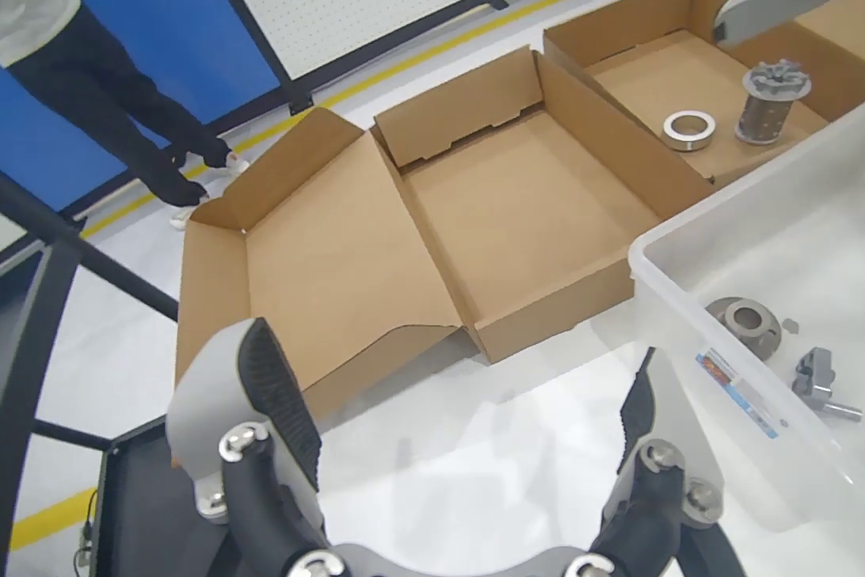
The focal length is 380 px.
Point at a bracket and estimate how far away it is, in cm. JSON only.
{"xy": [819, 387], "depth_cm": 23.6}
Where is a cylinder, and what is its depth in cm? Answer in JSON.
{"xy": [767, 101], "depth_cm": 32.1}
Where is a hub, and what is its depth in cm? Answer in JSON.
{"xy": [746, 322], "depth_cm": 27.9}
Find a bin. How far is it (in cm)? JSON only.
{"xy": [729, 228], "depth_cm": 26.9}
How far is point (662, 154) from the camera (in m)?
0.306
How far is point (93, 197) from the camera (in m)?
1.717
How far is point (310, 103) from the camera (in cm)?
176.7
